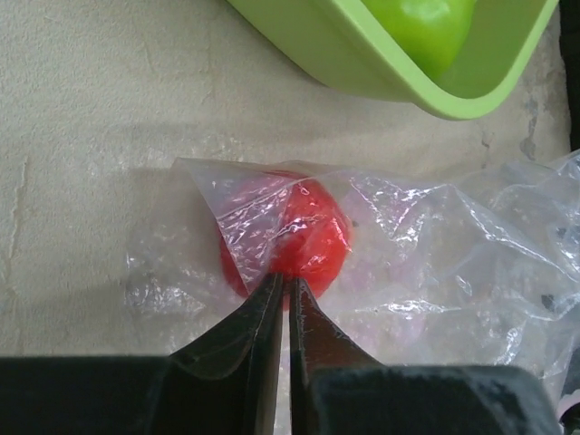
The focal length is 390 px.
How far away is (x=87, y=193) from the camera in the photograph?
15.5 cm

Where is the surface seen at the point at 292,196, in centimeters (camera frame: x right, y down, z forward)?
(0.1, -0.8, 15.6)

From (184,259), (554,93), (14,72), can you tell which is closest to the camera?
(14,72)

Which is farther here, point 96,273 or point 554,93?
point 554,93

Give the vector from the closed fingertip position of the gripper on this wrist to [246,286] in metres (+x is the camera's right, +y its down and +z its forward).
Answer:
(-0.016, 0.002, 0.006)

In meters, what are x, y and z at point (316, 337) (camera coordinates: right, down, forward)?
(0.006, 0.026, 0.086)

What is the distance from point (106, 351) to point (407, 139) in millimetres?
212

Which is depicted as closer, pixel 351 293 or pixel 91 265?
pixel 91 265

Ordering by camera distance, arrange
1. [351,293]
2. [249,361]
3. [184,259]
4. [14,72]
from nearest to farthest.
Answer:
[249,361] → [14,72] → [184,259] → [351,293]

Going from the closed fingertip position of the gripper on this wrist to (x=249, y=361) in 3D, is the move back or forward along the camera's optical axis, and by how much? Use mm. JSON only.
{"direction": "back", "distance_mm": 75}

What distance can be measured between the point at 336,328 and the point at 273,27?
135mm

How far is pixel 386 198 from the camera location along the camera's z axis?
0.778 ft

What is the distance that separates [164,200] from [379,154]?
0.449 ft

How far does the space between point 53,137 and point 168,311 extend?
8.4 centimetres

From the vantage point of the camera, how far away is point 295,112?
0.21 meters

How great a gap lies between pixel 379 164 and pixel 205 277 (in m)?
0.13

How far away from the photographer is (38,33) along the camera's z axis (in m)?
0.14

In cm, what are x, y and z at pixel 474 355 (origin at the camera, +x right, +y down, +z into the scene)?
(12.9, 9.7, 26.7)

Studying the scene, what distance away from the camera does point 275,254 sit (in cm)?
15.2

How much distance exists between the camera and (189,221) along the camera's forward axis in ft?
0.59

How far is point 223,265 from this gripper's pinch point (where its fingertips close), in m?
0.04

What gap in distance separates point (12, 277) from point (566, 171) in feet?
0.95

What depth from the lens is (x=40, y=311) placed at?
0.15m

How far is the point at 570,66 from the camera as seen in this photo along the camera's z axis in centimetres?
38.2

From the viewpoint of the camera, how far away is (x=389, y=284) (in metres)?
0.24

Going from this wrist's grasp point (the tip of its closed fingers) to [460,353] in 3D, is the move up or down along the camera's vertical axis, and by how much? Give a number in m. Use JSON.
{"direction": "down", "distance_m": 0.071}

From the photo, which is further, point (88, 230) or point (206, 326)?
point (206, 326)
